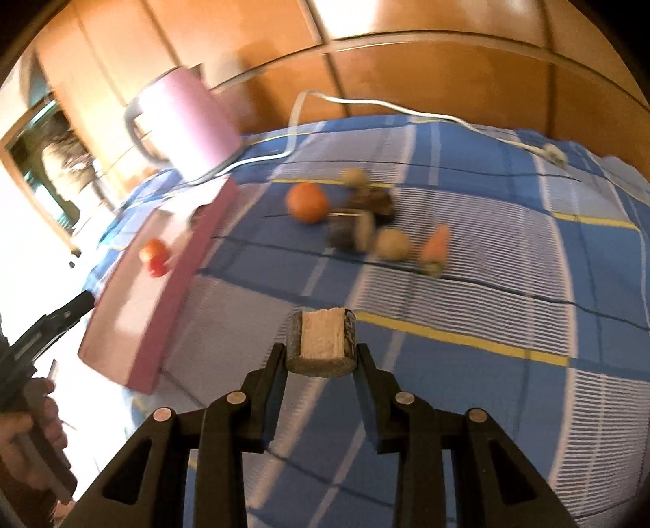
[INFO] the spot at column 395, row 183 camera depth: 25 cm.
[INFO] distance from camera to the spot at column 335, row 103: 39 cm.
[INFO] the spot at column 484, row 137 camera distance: 22 cm.
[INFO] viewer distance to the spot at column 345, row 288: 19 cm.
